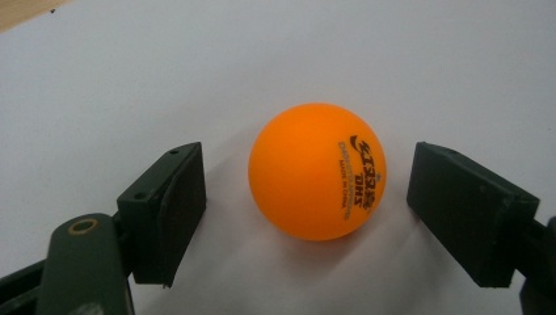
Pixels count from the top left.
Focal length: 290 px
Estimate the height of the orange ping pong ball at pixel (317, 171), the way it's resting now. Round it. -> 0.04 metres
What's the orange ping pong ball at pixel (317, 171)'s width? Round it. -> 0.04 metres
